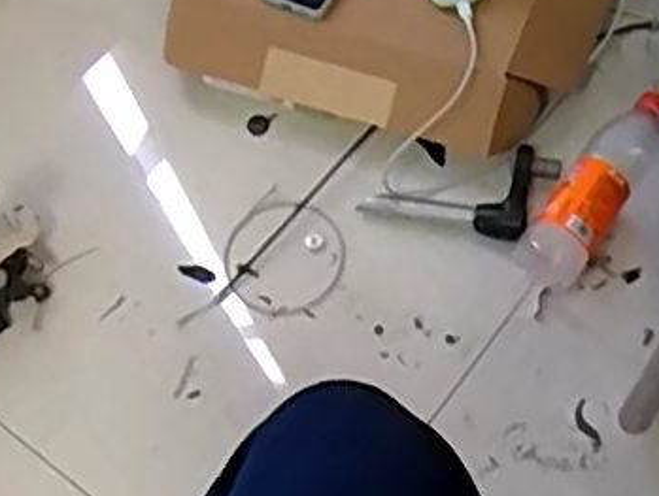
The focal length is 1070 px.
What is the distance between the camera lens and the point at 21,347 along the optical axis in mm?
1087

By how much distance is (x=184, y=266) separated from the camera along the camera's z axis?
1.09m

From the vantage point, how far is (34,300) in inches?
43.05

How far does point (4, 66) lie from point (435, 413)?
81.5 centimetres

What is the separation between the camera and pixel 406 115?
42.80 inches

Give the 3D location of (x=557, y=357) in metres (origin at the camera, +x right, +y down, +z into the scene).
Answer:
(0.216, 0.104, 0.999)

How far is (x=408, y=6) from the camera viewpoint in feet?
3.50

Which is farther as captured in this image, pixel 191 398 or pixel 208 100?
pixel 208 100

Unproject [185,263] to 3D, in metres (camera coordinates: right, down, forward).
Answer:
(-0.142, 0.015, 1.088)

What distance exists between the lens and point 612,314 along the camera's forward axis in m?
1.01

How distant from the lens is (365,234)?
1.08 metres

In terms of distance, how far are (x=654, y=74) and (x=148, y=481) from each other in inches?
25.84

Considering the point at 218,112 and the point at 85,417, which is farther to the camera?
the point at 218,112

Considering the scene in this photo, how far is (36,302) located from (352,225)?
0.32 metres

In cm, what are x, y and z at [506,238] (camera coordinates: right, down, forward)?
(17.5, -0.9, 104.2)

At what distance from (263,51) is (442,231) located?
0.26 meters

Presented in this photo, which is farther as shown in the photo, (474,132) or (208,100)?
(208,100)

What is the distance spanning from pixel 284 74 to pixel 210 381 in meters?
0.32

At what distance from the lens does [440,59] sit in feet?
3.46

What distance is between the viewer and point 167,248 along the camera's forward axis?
109.7cm

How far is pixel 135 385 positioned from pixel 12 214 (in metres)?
0.22
